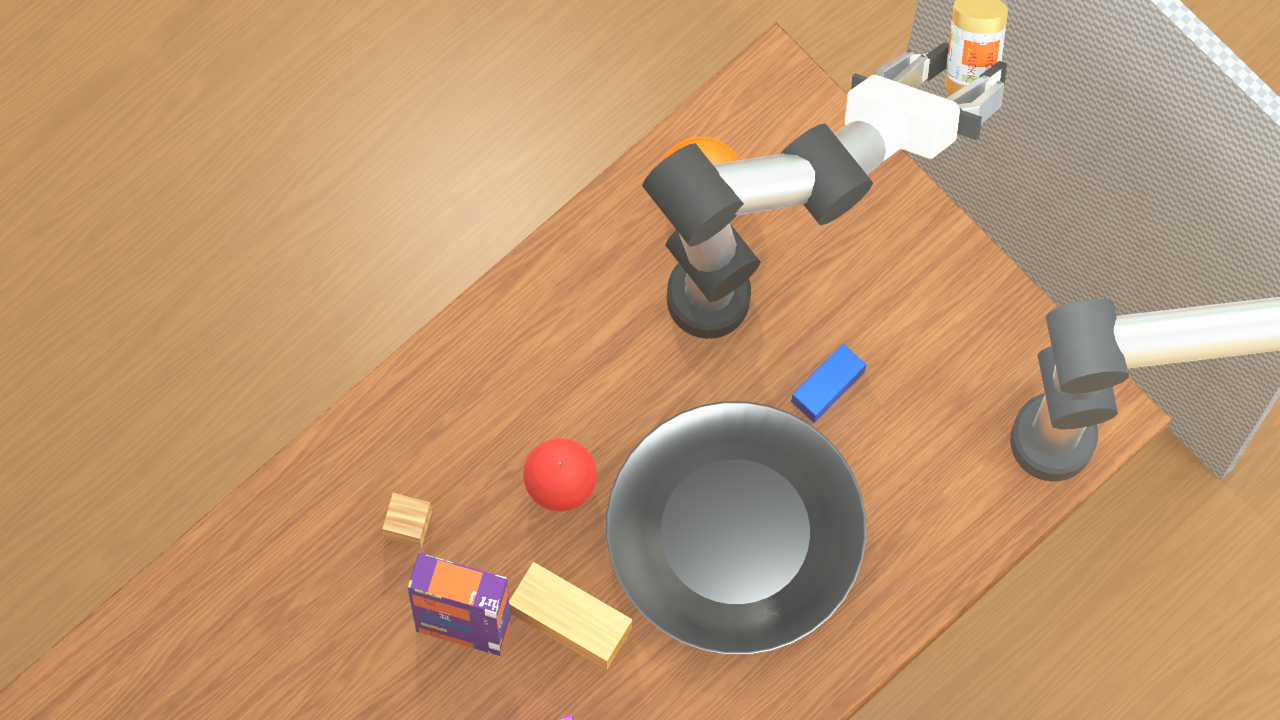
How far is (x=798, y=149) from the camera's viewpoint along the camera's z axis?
321.3 cm

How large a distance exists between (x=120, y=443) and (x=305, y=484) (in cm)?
90.3

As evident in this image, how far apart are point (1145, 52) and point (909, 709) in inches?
37.79

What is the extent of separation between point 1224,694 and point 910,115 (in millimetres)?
1205

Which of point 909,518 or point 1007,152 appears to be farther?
point 1007,152

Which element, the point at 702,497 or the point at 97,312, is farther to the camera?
the point at 97,312

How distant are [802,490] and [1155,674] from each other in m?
0.937

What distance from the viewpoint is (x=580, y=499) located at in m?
3.430

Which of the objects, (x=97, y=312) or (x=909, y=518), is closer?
(x=909, y=518)

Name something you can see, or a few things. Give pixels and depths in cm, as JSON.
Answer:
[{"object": "cube", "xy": [407, 520], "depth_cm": 342.8}, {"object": "plate", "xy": [736, 527], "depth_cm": 346.3}]

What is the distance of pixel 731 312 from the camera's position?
11.451 ft

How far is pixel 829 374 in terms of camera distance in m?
3.483

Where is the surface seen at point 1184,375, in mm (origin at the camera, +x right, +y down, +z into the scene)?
(608, 17, 4177)

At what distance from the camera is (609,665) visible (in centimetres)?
342.6

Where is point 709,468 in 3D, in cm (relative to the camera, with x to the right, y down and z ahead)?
(6.5, 10.1, 347.9)

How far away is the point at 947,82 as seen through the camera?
3.437 m

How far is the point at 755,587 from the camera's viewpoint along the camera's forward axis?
344.7 centimetres

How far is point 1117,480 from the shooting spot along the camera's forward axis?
4.332 meters
